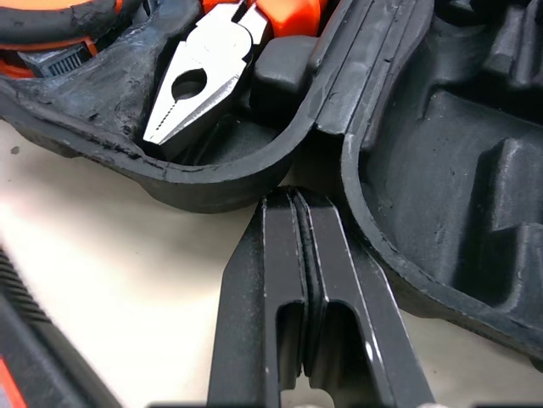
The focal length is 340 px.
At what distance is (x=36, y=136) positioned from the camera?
0.275 feet

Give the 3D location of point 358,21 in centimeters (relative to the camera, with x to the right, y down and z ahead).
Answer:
(2.5, -5.3, 9.5)

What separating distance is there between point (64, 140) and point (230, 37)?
0.173ft

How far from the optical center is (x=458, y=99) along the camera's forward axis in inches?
4.46

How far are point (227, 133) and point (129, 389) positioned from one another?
0.073m

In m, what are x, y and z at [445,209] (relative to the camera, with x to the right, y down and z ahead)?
(0.049, 0.001, 0.095)

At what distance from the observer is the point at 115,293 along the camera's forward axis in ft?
0.294

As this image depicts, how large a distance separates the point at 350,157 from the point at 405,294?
0.104ft

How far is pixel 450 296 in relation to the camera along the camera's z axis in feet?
0.210

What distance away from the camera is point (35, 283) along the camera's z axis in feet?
0.297

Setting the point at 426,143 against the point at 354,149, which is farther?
the point at 426,143

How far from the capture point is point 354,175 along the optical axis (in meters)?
0.071

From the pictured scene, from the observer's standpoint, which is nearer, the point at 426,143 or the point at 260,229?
the point at 260,229

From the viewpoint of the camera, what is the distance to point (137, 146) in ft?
0.250

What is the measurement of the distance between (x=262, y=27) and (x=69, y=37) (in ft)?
0.177

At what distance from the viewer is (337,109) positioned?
0.079 m

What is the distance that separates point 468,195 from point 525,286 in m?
0.034

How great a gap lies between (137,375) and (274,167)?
0.061 m

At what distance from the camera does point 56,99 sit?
0.084 m

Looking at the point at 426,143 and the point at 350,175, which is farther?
the point at 426,143

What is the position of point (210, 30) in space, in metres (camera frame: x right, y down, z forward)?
(-0.018, -0.051, 0.097)
